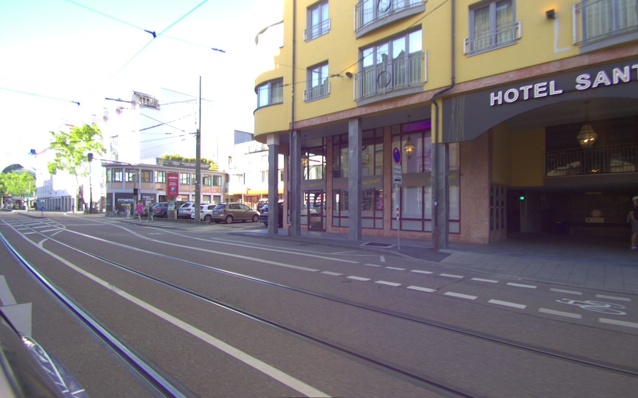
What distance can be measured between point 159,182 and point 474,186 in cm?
4278

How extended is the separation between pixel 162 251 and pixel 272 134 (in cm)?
811

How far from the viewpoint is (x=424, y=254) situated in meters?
10.4

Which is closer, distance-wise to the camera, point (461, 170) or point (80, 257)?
point (80, 257)

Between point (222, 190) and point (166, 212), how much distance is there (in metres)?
23.5

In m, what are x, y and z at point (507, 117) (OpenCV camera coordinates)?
(5.66, -2.29, 9.71)

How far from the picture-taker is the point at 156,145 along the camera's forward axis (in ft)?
166

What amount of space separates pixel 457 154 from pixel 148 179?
47.4 meters

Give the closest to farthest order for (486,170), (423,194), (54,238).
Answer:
1. (486,170)
2. (423,194)
3. (54,238)

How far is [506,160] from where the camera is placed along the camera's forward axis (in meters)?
14.8

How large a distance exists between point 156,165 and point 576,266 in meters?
52.9

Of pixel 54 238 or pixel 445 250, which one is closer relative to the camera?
pixel 445 250

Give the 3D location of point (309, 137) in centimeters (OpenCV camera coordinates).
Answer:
(-26, -318, 1796)

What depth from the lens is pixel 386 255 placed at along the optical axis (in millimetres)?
10837

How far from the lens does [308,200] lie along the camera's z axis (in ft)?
61.7

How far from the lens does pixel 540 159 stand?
14926mm

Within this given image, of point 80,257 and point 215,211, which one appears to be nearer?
point 80,257

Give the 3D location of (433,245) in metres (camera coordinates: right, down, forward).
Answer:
(4.28, 1.65, 11.90)

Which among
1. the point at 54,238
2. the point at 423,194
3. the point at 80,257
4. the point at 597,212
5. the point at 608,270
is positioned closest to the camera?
the point at 608,270

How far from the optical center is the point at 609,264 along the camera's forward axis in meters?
8.11

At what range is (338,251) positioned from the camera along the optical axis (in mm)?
11914

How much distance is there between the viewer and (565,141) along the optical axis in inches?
730

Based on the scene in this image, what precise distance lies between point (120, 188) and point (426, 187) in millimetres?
40732
